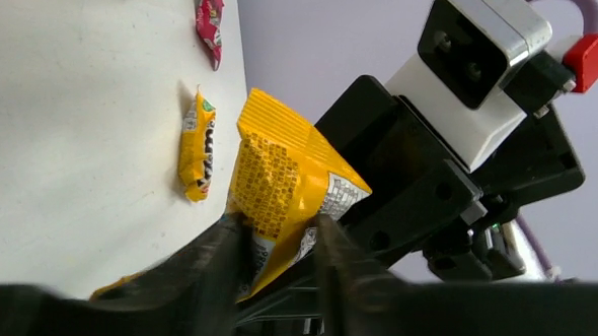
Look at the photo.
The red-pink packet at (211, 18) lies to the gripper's left.
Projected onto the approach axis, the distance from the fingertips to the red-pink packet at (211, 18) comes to 40 centimetres.
